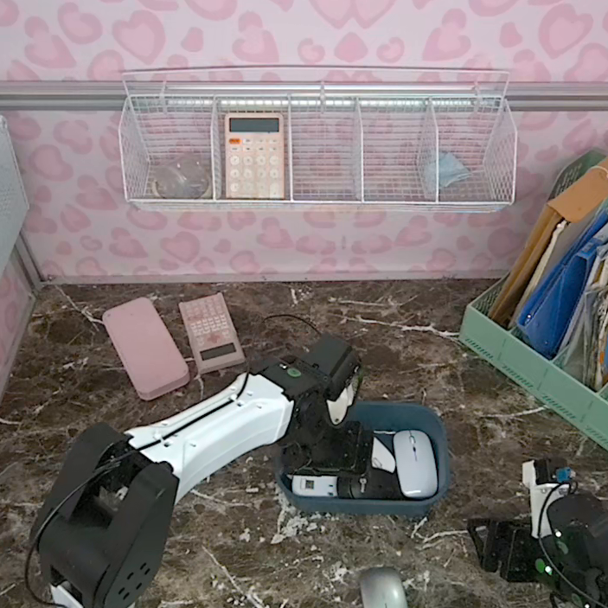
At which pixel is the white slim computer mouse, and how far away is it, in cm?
(417, 470), 95.2 cm
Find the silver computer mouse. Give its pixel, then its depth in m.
(384, 599), 0.866 m
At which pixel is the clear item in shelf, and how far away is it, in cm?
(178, 181), 94.9 cm
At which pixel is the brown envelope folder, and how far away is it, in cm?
(577, 200), 85.7 cm
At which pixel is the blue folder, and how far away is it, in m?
(541, 323), 1.011 m
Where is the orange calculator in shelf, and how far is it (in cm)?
(254, 144), 95.1 cm
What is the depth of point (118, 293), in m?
1.211
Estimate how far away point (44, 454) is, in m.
1.000
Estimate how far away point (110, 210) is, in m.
1.153
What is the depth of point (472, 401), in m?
1.054
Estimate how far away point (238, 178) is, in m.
0.965
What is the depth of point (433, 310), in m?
1.183
